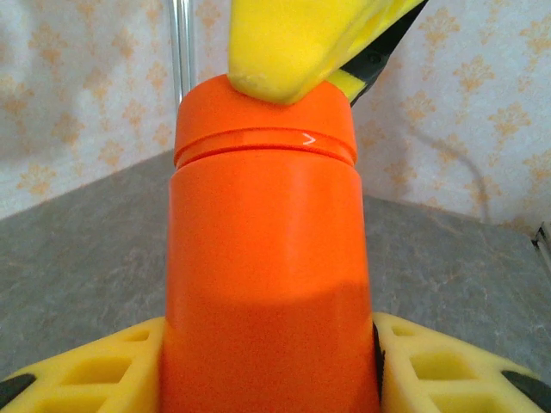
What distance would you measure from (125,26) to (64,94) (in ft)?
0.56

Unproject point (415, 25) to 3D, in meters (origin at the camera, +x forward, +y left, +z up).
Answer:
(0.539, -0.231, 0.292)

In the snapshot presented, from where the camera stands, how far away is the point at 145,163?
69.7cm

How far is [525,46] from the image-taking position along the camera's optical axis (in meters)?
0.49

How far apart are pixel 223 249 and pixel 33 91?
0.56 metres

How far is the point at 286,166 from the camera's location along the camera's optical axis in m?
0.07

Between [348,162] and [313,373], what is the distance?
0.05m

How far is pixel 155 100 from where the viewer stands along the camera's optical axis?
70.2 centimetres

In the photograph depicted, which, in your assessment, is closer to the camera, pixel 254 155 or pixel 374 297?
pixel 254 155

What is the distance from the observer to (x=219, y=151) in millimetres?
75

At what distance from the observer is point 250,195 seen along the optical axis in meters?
0.07

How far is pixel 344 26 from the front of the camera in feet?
0.22

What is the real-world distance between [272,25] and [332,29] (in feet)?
0.04

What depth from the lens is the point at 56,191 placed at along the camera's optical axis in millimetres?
547

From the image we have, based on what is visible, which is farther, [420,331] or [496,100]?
[496,100]

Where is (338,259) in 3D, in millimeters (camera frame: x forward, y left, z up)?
(70, -14, -11)

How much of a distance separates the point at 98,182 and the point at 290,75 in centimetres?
61.8

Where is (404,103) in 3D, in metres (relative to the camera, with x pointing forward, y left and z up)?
(0.591, -0.233, 0.182)

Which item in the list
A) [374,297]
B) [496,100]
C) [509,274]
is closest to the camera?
[374,297]

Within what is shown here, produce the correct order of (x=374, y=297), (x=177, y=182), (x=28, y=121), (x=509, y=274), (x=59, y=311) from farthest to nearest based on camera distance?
(x=28, y=121)
(x=509, y=274)
(x=374, y=297)
(x=59, y=311)
(x=177, y=182)

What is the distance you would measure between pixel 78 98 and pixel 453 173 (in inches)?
25.71

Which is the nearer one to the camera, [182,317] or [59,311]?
[182,317]

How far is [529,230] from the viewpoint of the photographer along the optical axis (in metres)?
0.59
